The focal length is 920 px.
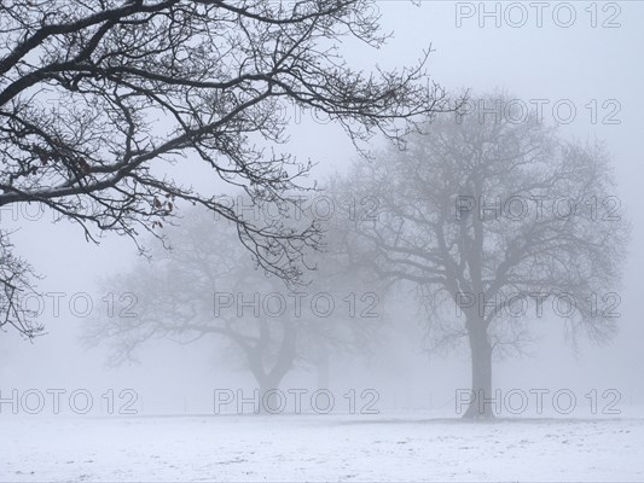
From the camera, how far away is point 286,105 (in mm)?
12725

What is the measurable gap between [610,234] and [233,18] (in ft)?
78.6

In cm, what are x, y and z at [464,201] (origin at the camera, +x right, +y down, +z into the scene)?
(520, -148, 3332)

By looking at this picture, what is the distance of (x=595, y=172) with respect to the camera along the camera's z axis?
33.4m

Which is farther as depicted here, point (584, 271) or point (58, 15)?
point (584, 271)

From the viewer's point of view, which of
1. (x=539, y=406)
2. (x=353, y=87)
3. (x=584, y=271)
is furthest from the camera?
(x=539, y=406)

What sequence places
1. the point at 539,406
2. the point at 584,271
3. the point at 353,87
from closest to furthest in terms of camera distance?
the point at 353,87
the point at 584,271
the point at 539,406

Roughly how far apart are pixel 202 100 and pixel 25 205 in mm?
5356

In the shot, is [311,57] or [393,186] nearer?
[311,57]

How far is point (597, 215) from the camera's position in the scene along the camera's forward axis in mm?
32953

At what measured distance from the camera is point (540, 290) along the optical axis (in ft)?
107

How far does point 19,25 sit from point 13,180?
7.07 ft

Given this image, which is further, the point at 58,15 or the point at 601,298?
the point at 601,298

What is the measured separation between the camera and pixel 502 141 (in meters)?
33.5

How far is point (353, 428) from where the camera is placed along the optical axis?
27788mm

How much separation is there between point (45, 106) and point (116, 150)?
1.34 metres

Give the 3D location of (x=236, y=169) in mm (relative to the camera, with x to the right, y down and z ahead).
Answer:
(-1118, -937, 11951)

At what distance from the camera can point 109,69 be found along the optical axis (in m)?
10.7

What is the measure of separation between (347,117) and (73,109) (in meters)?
4.30

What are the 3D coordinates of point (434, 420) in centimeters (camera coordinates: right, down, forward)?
(400, 639, 3258)

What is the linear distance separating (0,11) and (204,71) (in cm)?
282

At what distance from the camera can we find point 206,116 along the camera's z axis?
13176 mm

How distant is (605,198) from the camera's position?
3304 cm
